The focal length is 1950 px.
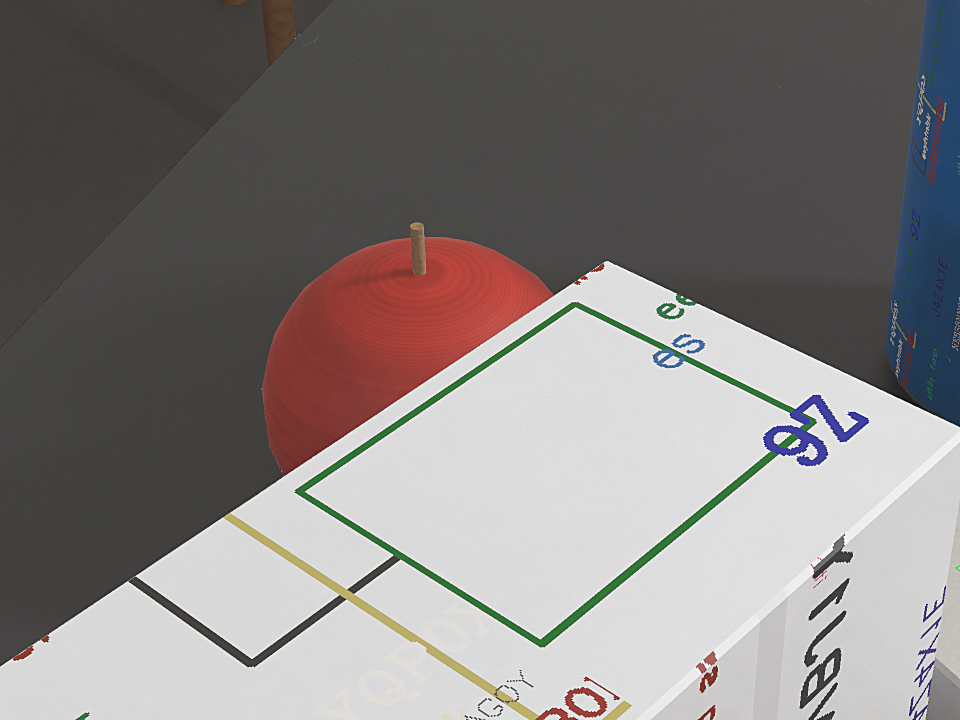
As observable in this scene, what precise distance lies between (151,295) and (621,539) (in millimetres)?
240

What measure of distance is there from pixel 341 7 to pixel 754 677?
37.4 centimetres

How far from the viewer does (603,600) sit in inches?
9.21

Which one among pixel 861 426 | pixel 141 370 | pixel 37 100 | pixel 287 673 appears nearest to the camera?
pixel 287 673

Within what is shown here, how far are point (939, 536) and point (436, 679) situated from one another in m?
0.080

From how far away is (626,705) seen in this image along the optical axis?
22.0 cm

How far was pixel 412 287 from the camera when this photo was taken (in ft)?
1.171

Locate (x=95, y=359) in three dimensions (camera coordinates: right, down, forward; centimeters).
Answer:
(-8.7, 0.0, 44.0)

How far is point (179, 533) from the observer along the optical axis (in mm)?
392

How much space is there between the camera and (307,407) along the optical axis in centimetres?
35.5

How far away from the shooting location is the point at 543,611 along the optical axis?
0.233 metres

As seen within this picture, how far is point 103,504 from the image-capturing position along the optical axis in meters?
0.400

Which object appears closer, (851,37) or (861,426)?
(861,426)

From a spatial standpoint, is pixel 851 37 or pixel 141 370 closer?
pixel 141 370

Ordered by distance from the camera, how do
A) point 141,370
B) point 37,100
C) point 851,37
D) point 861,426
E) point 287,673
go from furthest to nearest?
1. point 37,100
2. point 851,37
3. point 141,370
4. point 861,426
5. point 287,673

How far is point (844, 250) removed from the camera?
0.466 metres

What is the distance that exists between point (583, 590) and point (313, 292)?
5.66 inches

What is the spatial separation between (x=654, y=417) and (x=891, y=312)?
0.171 metres

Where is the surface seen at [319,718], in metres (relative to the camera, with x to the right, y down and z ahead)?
(-0.018, 0.040, 0.220)

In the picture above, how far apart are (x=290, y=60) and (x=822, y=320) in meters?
0.185

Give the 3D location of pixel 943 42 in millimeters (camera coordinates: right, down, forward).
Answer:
(87, -60, 368)

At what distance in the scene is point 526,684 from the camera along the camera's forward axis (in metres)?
0.223

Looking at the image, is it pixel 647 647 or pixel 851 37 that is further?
pixel 851 37
